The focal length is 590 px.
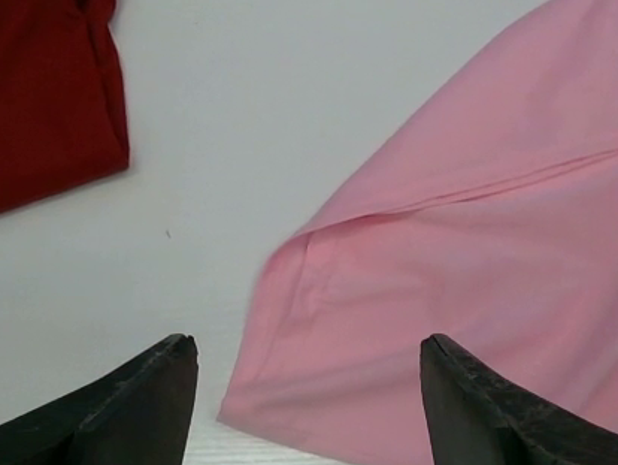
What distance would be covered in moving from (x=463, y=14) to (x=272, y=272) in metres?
0.265

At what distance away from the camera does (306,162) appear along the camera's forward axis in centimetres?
43.4

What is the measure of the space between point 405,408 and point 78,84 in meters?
0.336

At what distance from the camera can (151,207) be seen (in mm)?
431

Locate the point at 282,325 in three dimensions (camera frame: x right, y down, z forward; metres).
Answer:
(-0.017, 0.061, 0.379)

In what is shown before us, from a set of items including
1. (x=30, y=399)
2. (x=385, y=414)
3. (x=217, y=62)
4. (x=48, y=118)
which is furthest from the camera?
(x=217, y=62)

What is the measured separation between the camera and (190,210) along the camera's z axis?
426 mm

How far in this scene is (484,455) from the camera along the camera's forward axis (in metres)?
0.087

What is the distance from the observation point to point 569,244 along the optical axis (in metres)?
0.373

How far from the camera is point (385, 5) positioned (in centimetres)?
49.1

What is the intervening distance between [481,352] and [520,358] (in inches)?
0.94

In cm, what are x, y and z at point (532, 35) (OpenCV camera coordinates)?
(17.5, -15.4, 46.2)

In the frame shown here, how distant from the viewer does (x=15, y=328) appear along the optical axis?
400mm

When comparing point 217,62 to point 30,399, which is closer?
point 30,399

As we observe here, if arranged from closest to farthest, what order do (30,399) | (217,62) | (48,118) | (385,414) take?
(385,414) → (30,399) → (48,118) → (217,62)

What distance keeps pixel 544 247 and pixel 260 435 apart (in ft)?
0.716

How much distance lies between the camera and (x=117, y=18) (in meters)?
0.513

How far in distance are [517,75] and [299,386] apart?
284mm

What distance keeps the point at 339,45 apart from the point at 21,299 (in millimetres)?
305

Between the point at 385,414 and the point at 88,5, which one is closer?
the point at 385,414

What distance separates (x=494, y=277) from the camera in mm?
373

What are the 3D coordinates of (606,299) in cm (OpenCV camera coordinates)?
(19.0, 4.3, 36.1)
